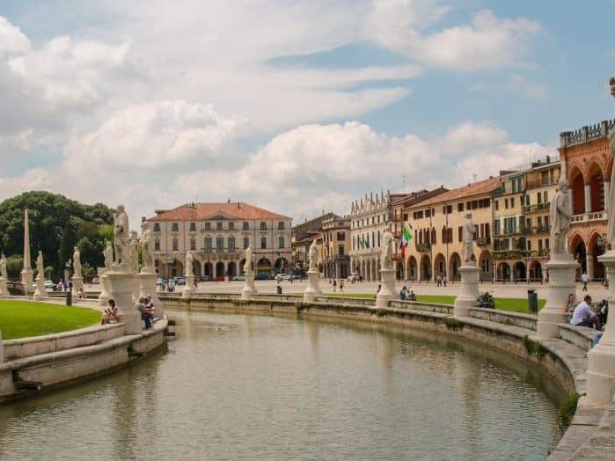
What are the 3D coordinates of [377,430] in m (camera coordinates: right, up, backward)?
(1.31, -3.71, -14.74)

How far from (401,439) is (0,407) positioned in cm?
853

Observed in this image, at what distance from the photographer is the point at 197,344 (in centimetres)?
3126

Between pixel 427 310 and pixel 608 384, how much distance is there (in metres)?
23.9

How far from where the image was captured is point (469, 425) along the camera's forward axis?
49.0 ft

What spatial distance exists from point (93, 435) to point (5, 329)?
10052 millimetres

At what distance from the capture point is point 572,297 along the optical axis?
69.0ft

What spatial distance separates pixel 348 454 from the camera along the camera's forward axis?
13067 mm

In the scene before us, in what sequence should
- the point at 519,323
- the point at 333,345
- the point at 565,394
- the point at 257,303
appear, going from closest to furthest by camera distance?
the point at 565,394 < the point at 519,323 < the point at 333,345 < the point at 257,303

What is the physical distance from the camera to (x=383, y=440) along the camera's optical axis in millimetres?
13993

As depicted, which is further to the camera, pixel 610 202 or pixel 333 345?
pixel 333 345

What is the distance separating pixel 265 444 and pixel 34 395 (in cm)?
682

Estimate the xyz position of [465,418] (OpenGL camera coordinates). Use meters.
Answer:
(3.10, -3.68, -15.58)

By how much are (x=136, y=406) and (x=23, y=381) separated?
2613mm

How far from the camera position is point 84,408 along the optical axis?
56.6ft

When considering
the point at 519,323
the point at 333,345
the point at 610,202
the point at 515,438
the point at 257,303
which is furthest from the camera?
the point at 257,303

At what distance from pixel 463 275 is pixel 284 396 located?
13.5m

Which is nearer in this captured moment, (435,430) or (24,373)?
(435,430)

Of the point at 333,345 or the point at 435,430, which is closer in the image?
the point at 435,430

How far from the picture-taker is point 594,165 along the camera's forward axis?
69718 millimetres

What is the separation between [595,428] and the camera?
361 inches

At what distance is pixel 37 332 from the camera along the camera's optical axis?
23.9 metres

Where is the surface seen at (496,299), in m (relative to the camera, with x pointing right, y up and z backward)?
(9.60, -3.51, -40.37)
